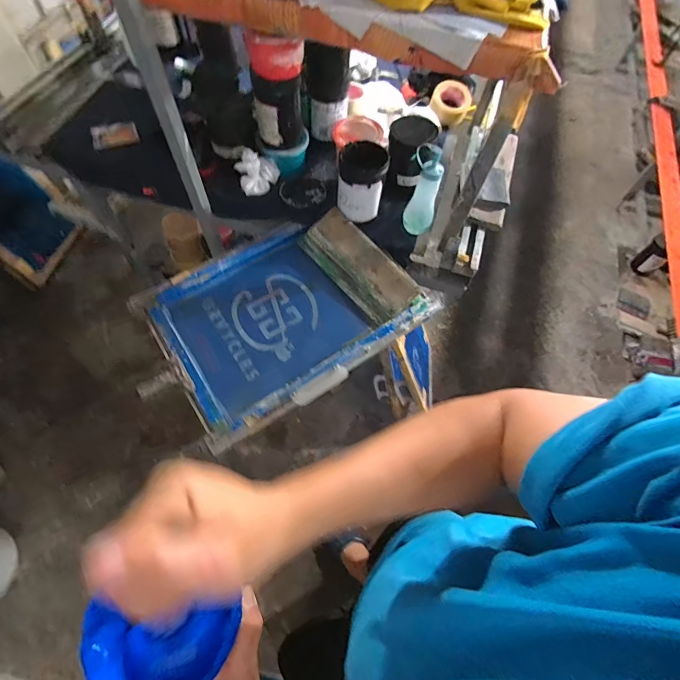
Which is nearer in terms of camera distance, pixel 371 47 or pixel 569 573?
pixel 569 573

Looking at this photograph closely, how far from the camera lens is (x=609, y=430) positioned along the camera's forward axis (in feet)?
0.748

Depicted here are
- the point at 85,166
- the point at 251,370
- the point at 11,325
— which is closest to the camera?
the point at 251,370

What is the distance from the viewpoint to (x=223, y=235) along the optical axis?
3.345 feet

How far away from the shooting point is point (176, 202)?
1.283 m

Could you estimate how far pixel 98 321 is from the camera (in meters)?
1.718

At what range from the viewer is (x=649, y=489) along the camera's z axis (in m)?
0.191

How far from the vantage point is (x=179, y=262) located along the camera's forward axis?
5.291 ft

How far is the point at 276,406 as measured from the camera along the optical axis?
2.430 ft

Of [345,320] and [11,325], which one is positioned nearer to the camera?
[345,320]

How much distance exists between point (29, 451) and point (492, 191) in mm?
1875

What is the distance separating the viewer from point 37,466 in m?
1.466

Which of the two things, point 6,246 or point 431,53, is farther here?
point 6,246

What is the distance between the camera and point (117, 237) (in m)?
1.262

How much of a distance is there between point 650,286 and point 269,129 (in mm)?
1856

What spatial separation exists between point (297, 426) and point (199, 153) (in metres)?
0.994

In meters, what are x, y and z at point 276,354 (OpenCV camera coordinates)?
(-0.137, 0.032, 0.815)

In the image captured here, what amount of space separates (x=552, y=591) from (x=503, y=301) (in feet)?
6.037

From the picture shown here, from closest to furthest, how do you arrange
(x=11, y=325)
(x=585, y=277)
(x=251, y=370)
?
(x=251, y=370) → (x=11, y=325) → (x=585, y=277)

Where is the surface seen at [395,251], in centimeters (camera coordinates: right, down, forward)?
(13.5, -21.6, 91.7)

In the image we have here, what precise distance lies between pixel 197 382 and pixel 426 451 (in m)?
0.585

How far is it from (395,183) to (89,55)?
43.27 inches

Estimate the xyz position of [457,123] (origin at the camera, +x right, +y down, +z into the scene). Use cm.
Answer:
(34.8, -64.1, 111.0)
